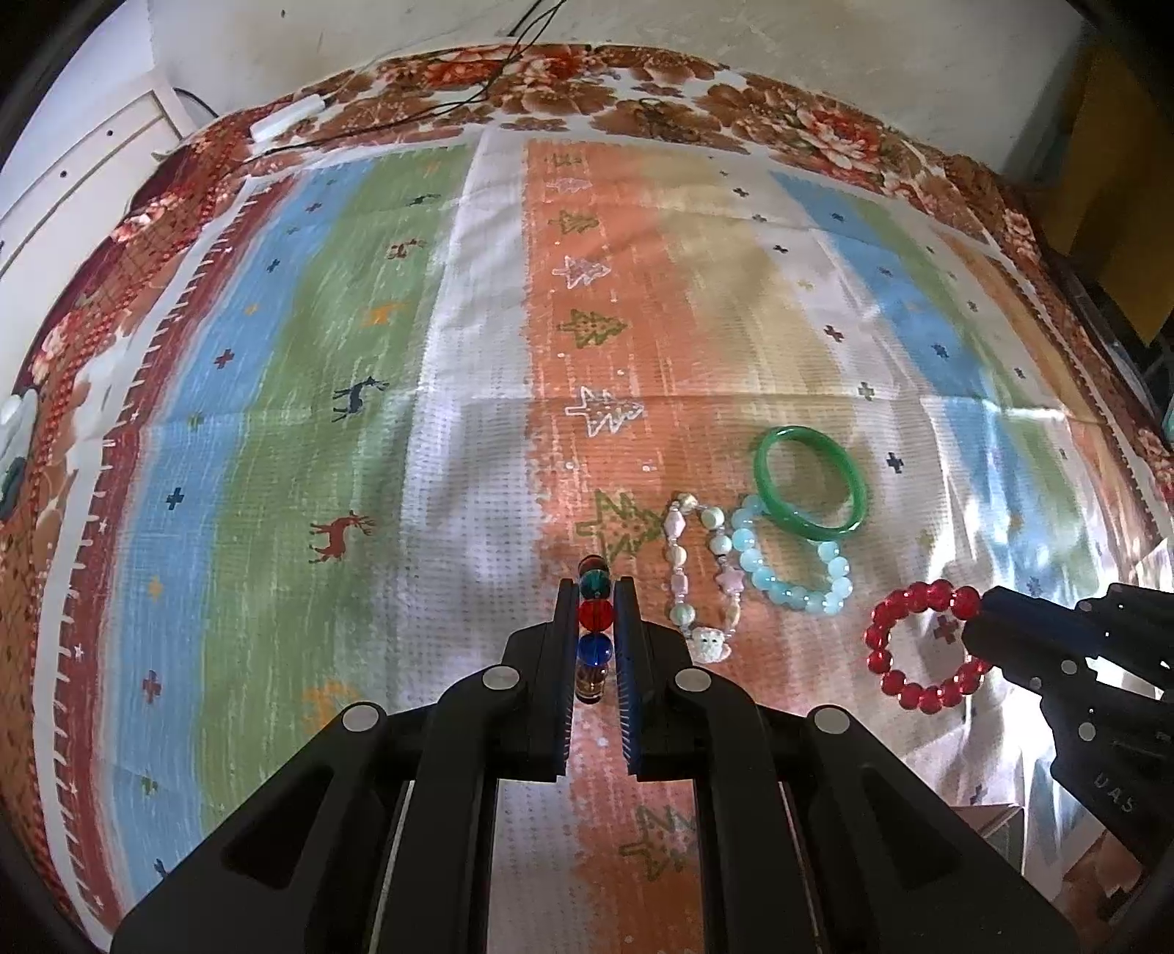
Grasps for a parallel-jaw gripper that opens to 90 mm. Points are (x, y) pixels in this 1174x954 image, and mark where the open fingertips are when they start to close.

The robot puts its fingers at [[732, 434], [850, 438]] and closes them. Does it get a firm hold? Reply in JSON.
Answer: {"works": false, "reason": "slips"}

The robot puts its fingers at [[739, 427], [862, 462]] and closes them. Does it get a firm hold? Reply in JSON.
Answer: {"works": false, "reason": "slips"}

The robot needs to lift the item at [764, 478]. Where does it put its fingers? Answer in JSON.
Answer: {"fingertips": [[740, 471], [868, 503]]}

